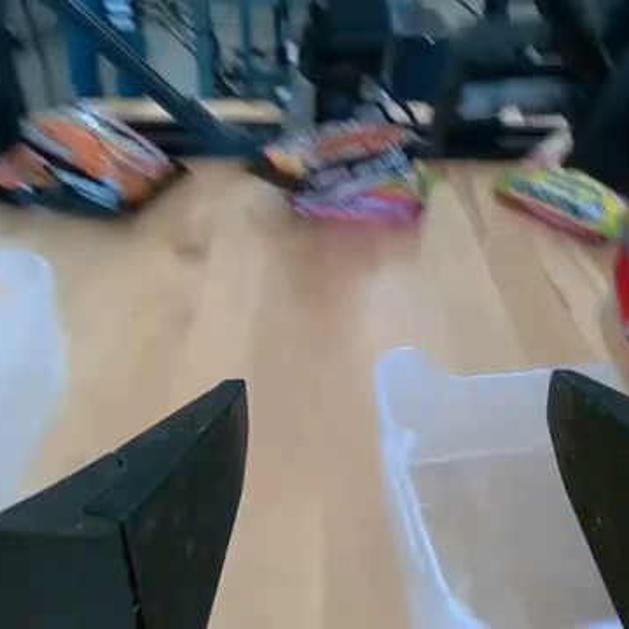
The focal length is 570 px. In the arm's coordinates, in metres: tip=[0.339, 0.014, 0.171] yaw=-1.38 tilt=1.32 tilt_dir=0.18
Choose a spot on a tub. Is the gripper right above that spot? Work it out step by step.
Tub: pixel (504, 498)
Spot straight below the gripper: below the image
Offset right in the image ~ 0.084 m
Offset up in the image ~ 0.112 m
Image right, in the arm's axes = (cos(yaw), sin(yaw)) = (cos(-1.38), sin(-1.38)) = (0.190, -0.982)
Image up, in the arm's axes = (-sin(yaw), cos(yaw)) = (0.982, 0.190)
Move = offset right * image right + offset up * image up = 0.084 * (0.190, -0.982) + 0.112 * (0.982, 0.190) = (0.126, -0.061) m
New position = tip + move = (0.339, 0.014) + (0.126, -0.061) = (0.465, -0.047) m
Distance to move = sqrt(0.126**2 + (-0.061)**2) = 0.140 m
Lined up (within 0.02 m)? 0.140 >= 0.02, so no
